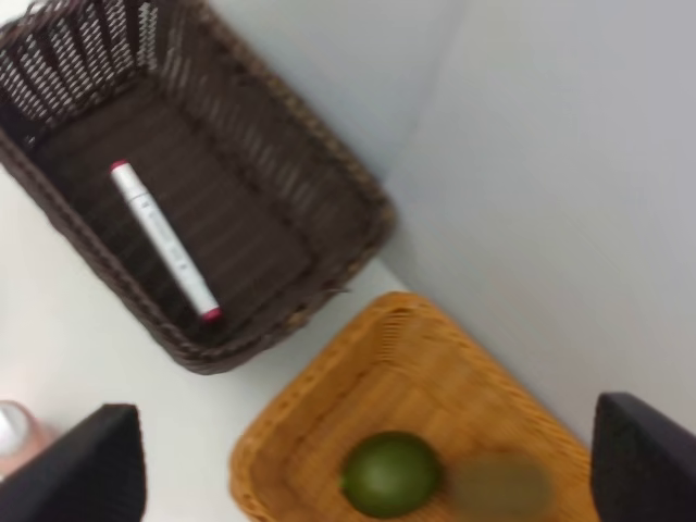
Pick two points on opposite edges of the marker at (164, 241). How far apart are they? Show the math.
Real size ≈ 15.2 cm
Endpoints: (115, 162), (213, 319)
Size in pixels = √((213 − 115)² + (319 − 162)²) = 185 px
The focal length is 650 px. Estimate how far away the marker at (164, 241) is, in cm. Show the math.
Depth = focal length × real size / size in pixels = 650 × 15.2 / 185 = 53.4 cm
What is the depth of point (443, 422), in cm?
54.4
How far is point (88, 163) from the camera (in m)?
0.536
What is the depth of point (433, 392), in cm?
54.7
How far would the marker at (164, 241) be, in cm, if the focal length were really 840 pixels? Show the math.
Depth = focal length × real size / size in pixels = 840 × 15.2 / 185 = 69.0 cm
